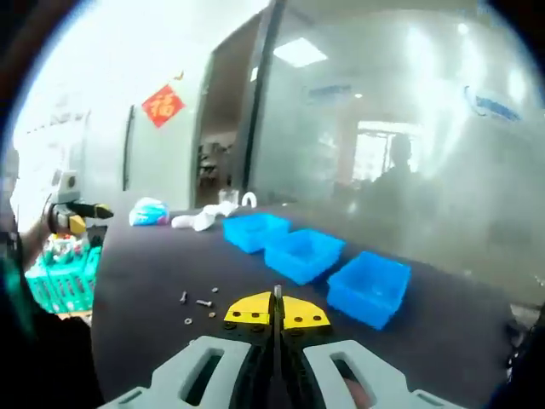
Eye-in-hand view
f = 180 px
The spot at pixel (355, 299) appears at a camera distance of 0.23 m.
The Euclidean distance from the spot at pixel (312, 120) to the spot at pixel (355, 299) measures 0.65 m.
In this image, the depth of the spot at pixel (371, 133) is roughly 0.50 m.
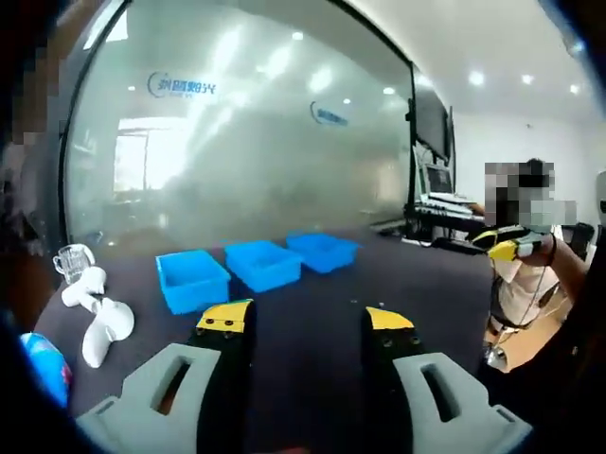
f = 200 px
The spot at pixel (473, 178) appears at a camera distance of 2.50 m.
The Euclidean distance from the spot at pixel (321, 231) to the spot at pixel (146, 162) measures 0.75 m.
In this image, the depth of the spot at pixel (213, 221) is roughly 0.60 m.
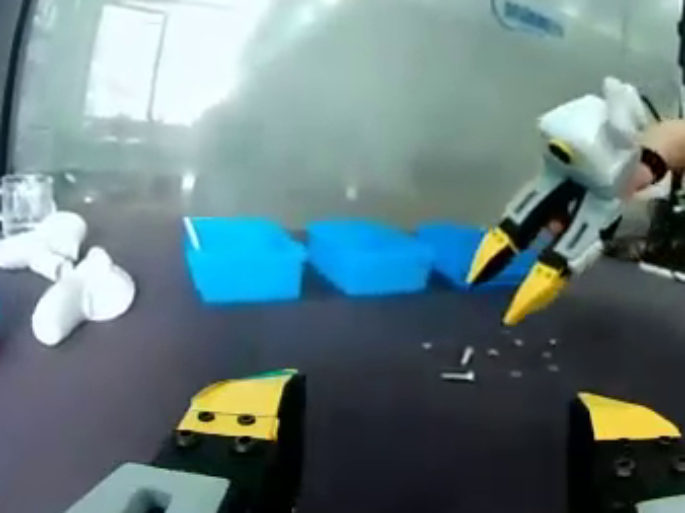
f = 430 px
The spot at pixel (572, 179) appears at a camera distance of 0.32 m.
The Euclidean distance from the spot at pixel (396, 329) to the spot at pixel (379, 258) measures 0.10 m.
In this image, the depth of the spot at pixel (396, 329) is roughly 0.42 m.
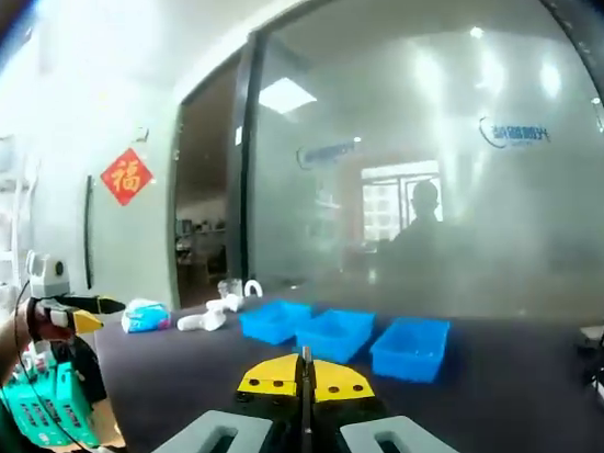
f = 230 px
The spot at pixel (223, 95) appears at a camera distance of 1.30 m.
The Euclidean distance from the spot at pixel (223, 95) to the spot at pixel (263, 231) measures 1.02 m.
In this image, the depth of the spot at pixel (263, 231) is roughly 0.97 m.
